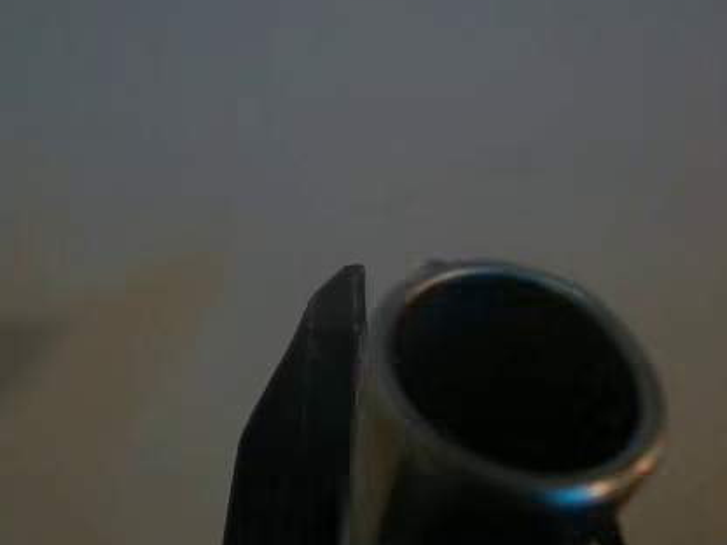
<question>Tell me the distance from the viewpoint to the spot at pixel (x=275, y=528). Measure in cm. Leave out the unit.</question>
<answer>6.4</answer>
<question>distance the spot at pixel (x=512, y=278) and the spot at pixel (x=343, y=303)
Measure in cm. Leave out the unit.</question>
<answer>3.1</answer>
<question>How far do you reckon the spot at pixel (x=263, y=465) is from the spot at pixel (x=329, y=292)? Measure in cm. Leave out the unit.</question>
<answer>3.2</answer>
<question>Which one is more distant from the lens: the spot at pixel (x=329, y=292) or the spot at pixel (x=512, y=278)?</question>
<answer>spot at pixel (x=329, y=292)</answer>
